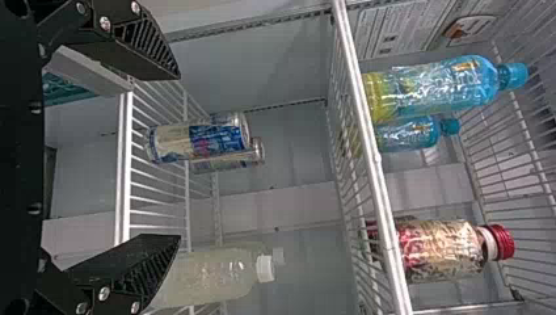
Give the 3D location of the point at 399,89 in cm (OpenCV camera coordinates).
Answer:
(13.7, -7.8, 33.3)

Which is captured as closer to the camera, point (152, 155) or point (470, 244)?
point (470, 244)

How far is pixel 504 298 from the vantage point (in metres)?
0.546

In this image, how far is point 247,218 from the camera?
63.5 centimetres

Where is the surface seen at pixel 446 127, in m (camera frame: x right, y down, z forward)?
(0.288, -0.050, 0.498)

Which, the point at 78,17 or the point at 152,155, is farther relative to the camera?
the point at 152,155

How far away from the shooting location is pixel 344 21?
0.339 meters

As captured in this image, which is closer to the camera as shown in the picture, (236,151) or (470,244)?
(470,244)

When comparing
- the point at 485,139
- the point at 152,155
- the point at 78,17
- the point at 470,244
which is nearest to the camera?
the point at 78,17

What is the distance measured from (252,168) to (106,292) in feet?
1.884

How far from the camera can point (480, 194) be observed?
58.3 cm

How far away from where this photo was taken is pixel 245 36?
0.430m

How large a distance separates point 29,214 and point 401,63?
606 mm

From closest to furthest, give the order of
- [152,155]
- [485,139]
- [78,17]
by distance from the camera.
[78,17]
[152,155]
[485,139]

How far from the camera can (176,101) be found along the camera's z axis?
0.531 m

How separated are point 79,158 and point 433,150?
2.916 feet

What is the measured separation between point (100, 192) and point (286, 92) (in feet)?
1.754

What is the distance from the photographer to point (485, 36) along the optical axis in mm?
491

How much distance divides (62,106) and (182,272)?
484mm

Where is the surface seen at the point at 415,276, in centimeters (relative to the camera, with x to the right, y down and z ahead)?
(13.8, 12.5, 29.5)

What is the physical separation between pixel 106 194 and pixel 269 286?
466 millimetres

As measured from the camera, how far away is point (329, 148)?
26.43 inches

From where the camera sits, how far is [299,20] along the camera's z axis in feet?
1.348
